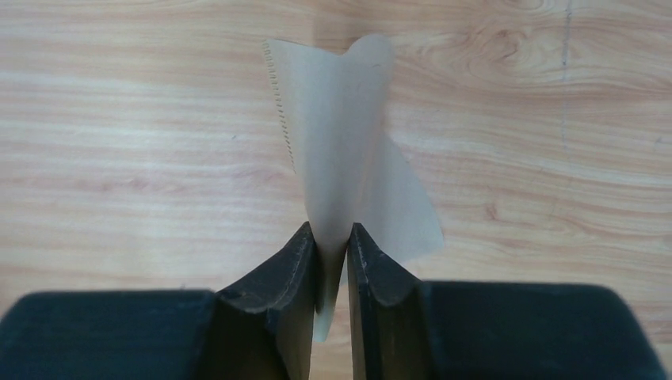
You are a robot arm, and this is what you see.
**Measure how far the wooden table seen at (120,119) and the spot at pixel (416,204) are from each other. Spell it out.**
Fifteen centimetres

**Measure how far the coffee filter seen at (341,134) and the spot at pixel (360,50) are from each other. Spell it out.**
Four centimetres

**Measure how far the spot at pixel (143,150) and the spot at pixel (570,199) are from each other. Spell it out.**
Twenty-one centimetres

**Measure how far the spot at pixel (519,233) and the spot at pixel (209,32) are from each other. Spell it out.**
Seventeen centimetres

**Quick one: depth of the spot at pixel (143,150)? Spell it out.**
Sixteen centimetres

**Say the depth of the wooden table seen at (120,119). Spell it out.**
Sixteen centimetres

